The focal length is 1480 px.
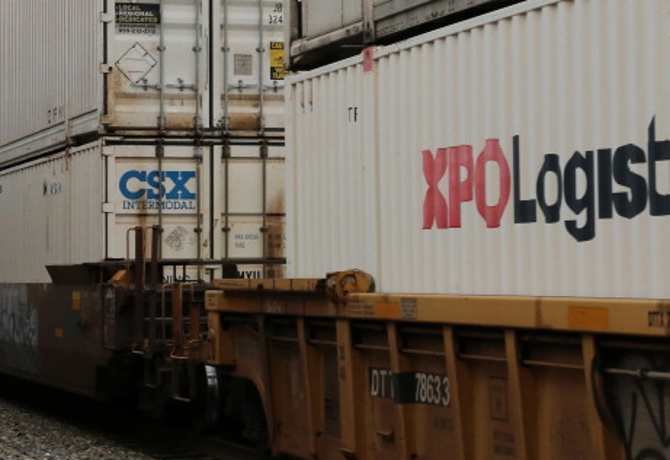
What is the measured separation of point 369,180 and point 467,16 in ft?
4.14

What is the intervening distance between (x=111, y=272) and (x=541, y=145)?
298 inches

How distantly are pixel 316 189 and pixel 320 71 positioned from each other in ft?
2.65

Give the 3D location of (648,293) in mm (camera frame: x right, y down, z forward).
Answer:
(1387, 281, 6661)

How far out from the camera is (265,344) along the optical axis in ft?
34.6

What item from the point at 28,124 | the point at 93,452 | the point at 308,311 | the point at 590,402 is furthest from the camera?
the point at 28,124

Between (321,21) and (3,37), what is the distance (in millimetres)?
10077

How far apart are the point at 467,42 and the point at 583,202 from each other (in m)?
1.49

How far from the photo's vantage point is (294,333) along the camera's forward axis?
10.2m

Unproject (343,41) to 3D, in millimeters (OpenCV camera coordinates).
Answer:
(59, -1282, 10042)

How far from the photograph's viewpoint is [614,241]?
689 centimetres

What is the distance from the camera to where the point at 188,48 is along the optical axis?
1492cm

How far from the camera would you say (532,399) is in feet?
24.6

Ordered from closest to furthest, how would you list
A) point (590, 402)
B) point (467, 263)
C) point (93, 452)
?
point (590, 402)
point (467, 263)
point (93, 452)

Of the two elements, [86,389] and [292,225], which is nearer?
[292,225]

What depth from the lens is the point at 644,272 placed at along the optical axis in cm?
670

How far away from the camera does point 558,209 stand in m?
7.32

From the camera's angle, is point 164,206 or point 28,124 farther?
point 28,124

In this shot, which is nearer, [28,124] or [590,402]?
[590,402]

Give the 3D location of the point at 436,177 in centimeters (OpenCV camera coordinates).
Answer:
(58, -30, 852)

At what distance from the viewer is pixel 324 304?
9.50m

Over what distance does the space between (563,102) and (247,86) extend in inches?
325

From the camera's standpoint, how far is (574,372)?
23.5 ft
